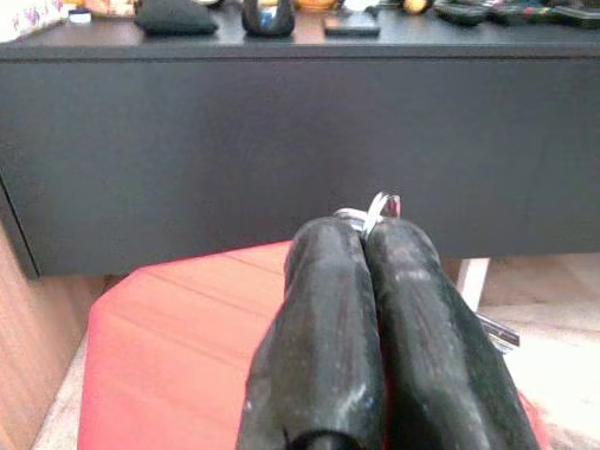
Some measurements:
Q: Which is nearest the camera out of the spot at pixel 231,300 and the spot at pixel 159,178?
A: the spot at pixel 231,300
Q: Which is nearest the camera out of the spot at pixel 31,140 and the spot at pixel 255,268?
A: the spot at pixel 255,268
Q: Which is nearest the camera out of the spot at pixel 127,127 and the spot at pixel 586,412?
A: the spot at pixel 127,127
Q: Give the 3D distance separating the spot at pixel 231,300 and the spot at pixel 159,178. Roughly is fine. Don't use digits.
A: thirty-five centimetres
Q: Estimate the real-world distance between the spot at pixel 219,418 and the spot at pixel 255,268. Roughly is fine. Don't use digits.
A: fourteen centimetres
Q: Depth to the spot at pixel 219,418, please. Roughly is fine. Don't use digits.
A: thirty centimetres
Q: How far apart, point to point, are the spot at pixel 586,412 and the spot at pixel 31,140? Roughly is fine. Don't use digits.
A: ninety-six centimetres
